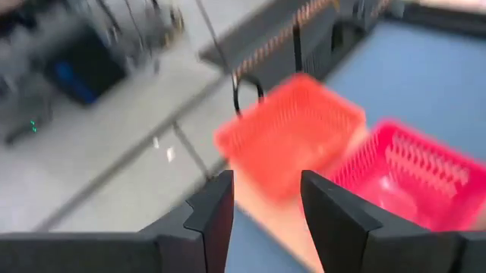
Input: Which direction, left or right, aligns the end effector with the red basket located at (287,136)?
Output: right
Input: Estimate how far from the lens the red basket located at (287,136) is. A rough figure will do. Don't use digits.
Output: thirty-six centimetres
